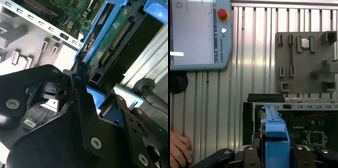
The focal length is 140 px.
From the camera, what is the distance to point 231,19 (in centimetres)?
47.3

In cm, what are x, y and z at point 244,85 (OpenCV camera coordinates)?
(-3.3, 0.7, 49.3)

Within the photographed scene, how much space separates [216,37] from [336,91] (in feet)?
1.480

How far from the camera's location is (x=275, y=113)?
0.170 metres

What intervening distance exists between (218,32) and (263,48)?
159 mm

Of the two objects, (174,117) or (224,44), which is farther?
(174,117)

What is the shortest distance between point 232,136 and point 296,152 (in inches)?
16.53

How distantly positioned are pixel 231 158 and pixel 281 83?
35.9 cm

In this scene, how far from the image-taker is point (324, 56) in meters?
0.472

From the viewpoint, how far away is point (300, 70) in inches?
18.71

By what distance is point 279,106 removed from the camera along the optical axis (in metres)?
0.310

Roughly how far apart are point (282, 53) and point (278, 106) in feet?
0.784

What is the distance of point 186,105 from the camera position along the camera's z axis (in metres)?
0.501

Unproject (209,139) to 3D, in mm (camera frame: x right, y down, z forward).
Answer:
(-155, 194, 493)

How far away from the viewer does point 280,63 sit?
48.1 centimetres

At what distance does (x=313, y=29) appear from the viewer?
0.487 metres

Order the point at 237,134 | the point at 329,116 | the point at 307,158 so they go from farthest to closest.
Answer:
the point at 237,134 > the point at 329,116 > the point at 307,158

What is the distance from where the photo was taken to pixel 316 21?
48.8 centimetres

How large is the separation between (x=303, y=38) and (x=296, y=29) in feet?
0.157

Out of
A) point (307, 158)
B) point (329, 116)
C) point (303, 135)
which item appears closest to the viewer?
point (307, 158)

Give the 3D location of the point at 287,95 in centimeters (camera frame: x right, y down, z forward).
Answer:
(11.6, 4.1, 48.0)

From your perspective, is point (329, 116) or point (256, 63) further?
point (256, 63)

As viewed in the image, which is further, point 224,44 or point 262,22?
point 262,22
